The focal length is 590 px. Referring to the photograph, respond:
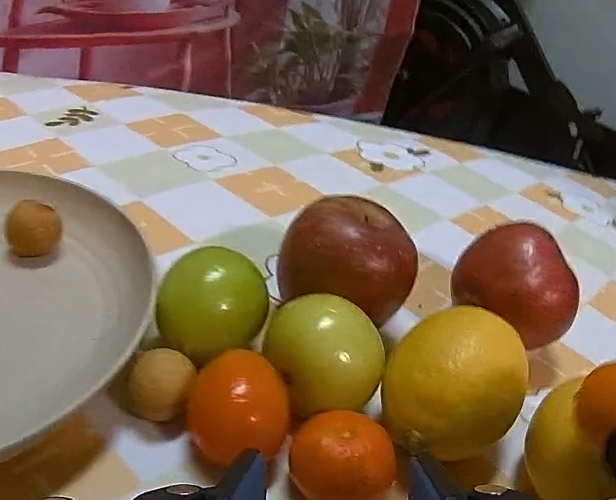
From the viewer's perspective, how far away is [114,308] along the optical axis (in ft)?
0.808

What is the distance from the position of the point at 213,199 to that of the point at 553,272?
203 millimetres

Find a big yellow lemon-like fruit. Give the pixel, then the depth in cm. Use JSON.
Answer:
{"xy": [455, 381], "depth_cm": 19.8}

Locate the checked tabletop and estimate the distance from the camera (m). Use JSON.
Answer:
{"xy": [268, 170], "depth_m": 0.409}

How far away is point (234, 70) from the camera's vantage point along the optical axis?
1.074 metres

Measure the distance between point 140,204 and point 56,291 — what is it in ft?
0.324

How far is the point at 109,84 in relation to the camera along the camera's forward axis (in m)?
0.506

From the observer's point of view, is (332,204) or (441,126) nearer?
(332,204)

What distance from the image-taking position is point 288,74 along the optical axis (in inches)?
46.21

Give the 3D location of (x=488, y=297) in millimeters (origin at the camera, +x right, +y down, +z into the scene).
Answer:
(83, 21, 263)

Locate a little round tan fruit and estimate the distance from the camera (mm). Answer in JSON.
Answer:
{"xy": [32, 227], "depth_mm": 259}

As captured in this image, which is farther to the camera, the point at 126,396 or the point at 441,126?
the point at 441,126

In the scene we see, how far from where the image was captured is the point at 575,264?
38.7 centimetres

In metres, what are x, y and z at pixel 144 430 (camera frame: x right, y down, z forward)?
(-0.061, 0.065, 0.206)

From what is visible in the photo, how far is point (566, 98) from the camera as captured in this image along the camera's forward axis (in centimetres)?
107.2

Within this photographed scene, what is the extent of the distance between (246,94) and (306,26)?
7.32 inches

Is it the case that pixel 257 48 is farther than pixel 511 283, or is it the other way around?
pixel 257 48

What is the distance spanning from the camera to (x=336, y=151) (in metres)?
0.461

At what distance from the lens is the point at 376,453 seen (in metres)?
0.180

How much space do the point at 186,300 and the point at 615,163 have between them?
1.210 metres
